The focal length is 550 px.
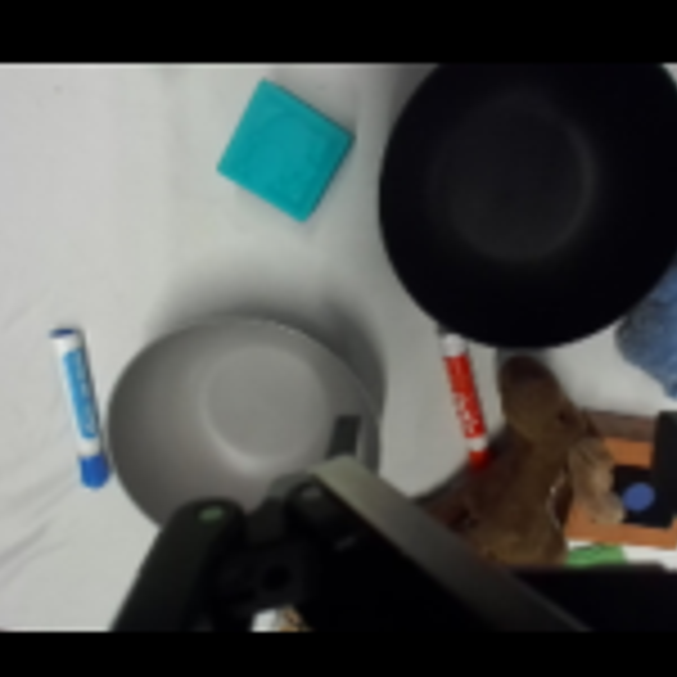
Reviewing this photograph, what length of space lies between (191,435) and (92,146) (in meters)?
0.203

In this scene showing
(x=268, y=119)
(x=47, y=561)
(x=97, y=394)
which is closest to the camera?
(x=268, y=119)

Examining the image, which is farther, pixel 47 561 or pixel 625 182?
pixel 47 561

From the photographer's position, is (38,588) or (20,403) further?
(38,588)

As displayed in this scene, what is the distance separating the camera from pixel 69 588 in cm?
47.8

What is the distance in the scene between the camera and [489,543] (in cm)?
36.4

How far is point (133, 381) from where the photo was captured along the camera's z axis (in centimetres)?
36.2

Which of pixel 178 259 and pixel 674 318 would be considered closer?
pixel 674 318

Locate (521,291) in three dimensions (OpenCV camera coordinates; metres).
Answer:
(0.122, -0.032, 0.354)

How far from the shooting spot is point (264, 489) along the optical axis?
1.381ft

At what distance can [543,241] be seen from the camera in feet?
1.162

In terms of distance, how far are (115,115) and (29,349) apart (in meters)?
0.176

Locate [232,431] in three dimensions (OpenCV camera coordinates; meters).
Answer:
(-0.078, 0.069, 0.416)

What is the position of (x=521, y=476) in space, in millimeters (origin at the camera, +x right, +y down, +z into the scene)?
(123, 93, 355)

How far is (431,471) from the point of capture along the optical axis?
417 millimetres

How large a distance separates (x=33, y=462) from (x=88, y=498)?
4.8 centimetres

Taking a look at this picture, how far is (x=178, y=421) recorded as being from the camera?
1.330 ft

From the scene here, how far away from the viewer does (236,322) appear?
0.355 meters

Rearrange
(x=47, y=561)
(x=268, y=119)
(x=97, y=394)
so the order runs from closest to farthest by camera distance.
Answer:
(x=268, y=119), (x=97, y=394), (x=47, y=561)

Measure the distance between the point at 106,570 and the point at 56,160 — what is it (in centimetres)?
32.2

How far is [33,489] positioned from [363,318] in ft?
0.962

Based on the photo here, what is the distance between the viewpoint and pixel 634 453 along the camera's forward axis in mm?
370

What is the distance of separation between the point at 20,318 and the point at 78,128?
138mm
